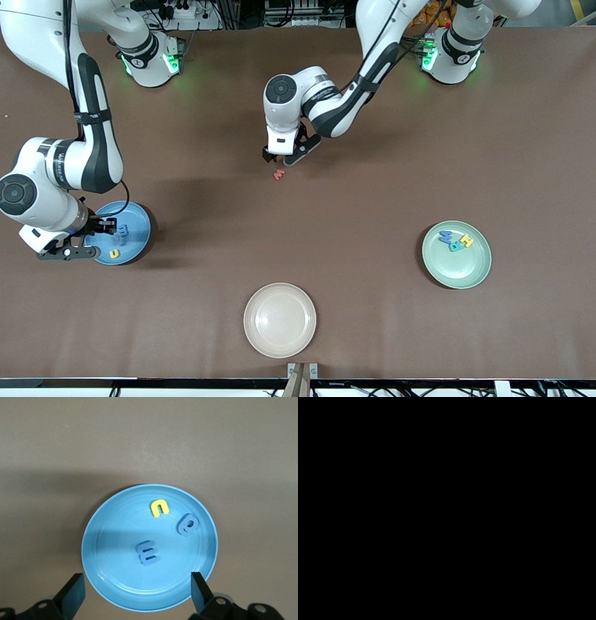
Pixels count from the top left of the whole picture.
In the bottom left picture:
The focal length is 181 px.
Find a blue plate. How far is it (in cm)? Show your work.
Position in the image: (103, 550)
Endpoints: (102, 596), (196, 498)
Size in the image = sqrt((196 - 102)^2 + (596 - 498)^2) = 136 px
Actual size: about 19.7 cm
Distance from the camera = focal length * actual size / size in the image = 181 * 19.7 / 136 = 26.2 cm
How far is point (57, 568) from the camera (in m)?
0.271
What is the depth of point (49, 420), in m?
0.232
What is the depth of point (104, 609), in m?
0.295
